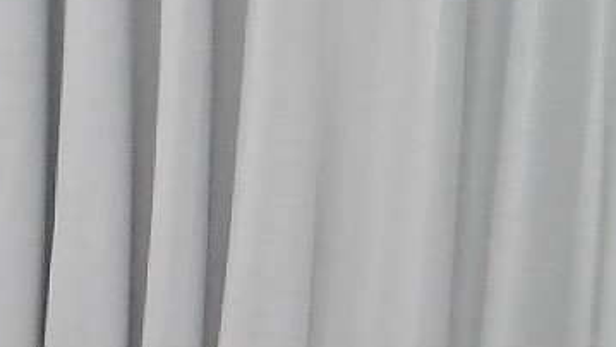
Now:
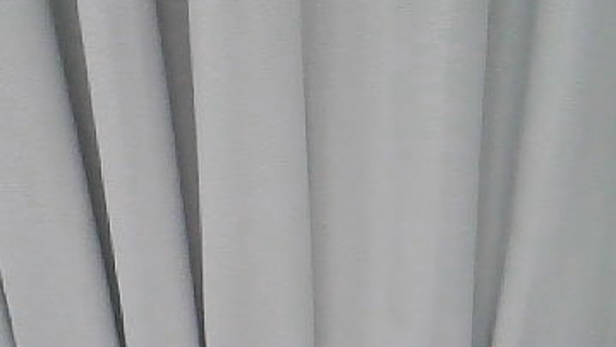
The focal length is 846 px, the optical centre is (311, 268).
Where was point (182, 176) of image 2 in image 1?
[212, 303]
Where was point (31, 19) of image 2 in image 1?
[119, 167]
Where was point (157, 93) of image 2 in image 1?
[203, 231]
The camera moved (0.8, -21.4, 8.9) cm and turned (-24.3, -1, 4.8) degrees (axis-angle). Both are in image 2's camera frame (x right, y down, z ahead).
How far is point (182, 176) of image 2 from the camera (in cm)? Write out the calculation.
Match in image 1: (212, 303)
Lens distortion: small
Without the rotation = (212, 303) rotated by (24.3, 1, -4.8) degrees = (208, -63)
Parallax in y = -63 − 176 = -239 px
Pixels from centre = -63 − 268 = -331 px
Depth = (focal length × move down − pixels from centre × move ahead) / parallax = (846 × (-21.4) − (-331) × 8.9) / (-239) = (-18104.4 − (-2945.9)) / (-239) = -15158.5 / (-239) = 63.4 cm
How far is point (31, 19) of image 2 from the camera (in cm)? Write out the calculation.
Match in image 1: (119, 167)
Lens distortion: small
Without the rotation = (119, 167) rotated by (24.3, 1, -4.8) degrees = (81, -221)
Parallax in y = -221 − 19 = -240 px
Pixels from centre = -221 − 268 = -489 px
Depth = (focal length × move down − pixels from centre × move ahead) / parallax = (846 × (-21.4) − (-489) × 8.9) / (-240) = (-18104.4 − (-4352.1)) / (-240) = -13752.3 / (-240) = 57.3 cm
